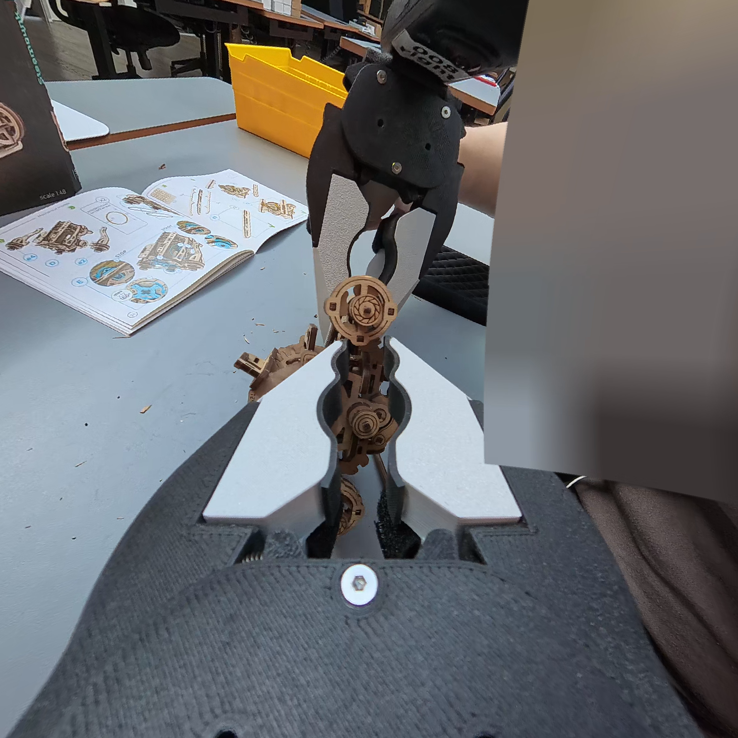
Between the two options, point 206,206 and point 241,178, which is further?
point 241,178

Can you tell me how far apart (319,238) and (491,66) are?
10.6cm

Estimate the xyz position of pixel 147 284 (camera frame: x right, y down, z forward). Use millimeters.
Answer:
(-181, -69, 253)

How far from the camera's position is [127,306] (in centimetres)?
23.6

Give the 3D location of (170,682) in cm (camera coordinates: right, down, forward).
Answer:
(-2.6, 4.1, 4.1)

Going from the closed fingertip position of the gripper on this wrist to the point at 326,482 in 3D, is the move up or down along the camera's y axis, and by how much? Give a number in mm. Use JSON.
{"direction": "down", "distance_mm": 40}

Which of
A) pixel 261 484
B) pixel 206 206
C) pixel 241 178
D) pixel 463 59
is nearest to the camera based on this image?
pixel 261 484

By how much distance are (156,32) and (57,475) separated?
10.081 ft

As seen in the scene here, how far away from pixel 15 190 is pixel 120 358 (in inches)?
7.76

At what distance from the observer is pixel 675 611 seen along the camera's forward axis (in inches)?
7.88

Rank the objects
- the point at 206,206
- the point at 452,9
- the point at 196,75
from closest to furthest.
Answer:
the point at 452,9
the point at 206,206
the point at 196,75

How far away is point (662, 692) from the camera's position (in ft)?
0.140

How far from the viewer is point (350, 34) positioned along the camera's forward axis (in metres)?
3.754

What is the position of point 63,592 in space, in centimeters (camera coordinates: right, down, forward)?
(-13.5, 9.9, 13.6)

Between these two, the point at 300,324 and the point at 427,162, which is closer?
the point at 427,162

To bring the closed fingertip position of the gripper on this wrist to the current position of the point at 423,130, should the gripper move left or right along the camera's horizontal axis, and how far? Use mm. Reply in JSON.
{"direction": "right", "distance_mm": 32}

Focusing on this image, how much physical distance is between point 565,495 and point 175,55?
4.798m

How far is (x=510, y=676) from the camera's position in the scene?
0.041m

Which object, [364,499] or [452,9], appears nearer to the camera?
[452,9]

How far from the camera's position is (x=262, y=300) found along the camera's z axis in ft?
0.954

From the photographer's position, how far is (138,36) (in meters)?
1.896

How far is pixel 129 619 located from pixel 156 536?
0.014 m

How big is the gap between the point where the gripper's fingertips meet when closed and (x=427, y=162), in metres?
0.116

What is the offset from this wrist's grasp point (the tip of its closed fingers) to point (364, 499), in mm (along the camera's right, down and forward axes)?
(-2, 99, 48)

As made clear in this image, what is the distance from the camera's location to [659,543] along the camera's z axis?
0.215 m

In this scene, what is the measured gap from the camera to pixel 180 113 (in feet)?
1.680
